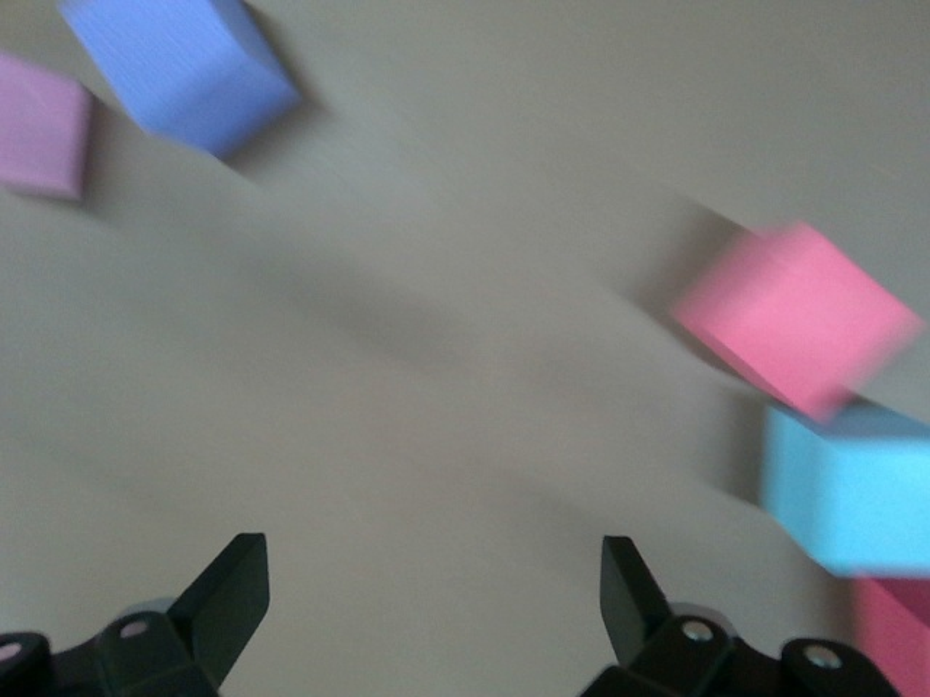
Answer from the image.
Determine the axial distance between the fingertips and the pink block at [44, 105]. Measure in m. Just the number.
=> 0.157
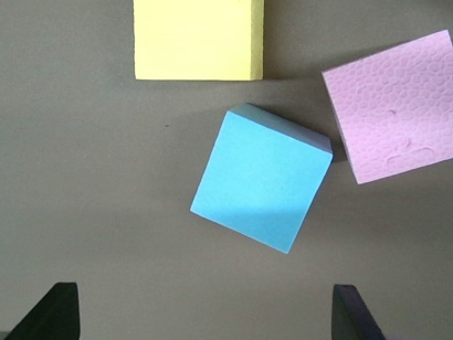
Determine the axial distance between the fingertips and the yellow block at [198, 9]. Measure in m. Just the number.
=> 0.060
